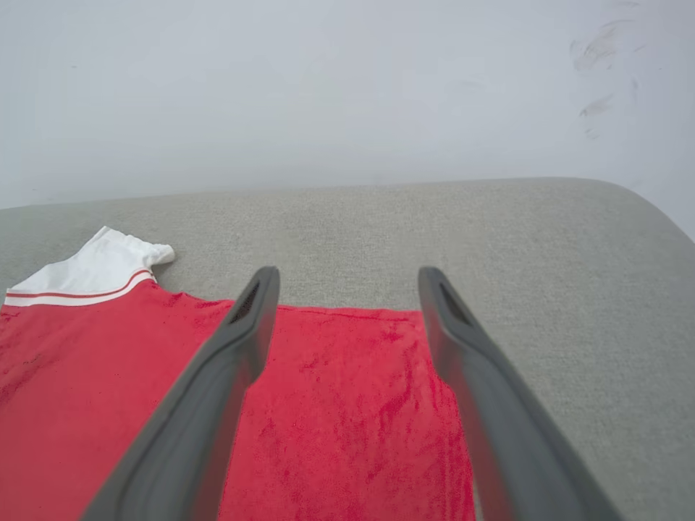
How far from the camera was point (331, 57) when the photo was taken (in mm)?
542

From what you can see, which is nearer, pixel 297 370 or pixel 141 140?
pixel 297 370

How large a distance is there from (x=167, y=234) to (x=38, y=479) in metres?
0.264

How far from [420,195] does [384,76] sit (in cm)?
23.6

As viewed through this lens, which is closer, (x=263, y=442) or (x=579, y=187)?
(x=263, y=442)

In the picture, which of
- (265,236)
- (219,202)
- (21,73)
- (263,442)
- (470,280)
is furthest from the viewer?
(21,73)

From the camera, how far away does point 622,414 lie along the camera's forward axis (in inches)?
8.76

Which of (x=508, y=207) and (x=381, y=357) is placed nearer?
(x=381, y=357)

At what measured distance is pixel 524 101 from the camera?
1.844ft

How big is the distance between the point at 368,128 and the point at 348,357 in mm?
459

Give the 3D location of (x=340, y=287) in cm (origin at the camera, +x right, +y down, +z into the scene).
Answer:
(-0.7, 2.5, 32.3)

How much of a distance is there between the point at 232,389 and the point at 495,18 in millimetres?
605

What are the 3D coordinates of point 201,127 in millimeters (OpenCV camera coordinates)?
(-263, -239, 631)

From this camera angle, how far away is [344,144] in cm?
63.0

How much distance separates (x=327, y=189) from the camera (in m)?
0.487

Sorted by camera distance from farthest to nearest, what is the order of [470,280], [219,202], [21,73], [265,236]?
[21,73] → [219,202] → [265,236] → [470,280]

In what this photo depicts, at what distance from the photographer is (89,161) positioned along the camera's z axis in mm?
700

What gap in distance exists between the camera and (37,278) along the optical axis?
0.354 m

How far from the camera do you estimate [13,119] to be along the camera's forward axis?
2.140ft

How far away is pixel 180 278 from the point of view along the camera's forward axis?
0.351 metres

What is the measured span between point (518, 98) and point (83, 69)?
725mm

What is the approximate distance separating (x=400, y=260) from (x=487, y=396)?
278 millimetres

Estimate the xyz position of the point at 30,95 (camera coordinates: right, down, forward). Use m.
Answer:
(-0.583, -0.303, 0.618)
